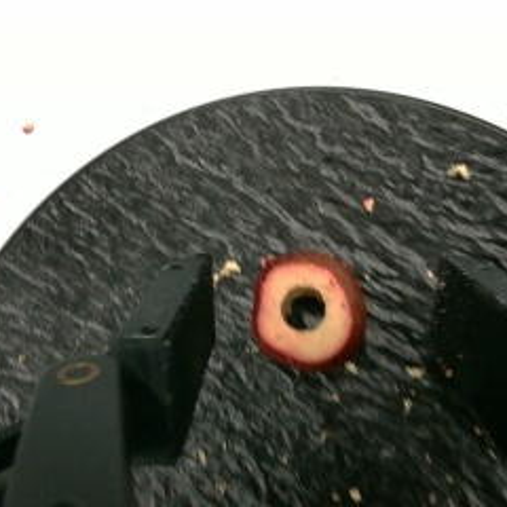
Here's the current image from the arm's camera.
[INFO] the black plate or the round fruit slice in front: The round fruit slice
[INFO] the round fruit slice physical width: 0.027 meters
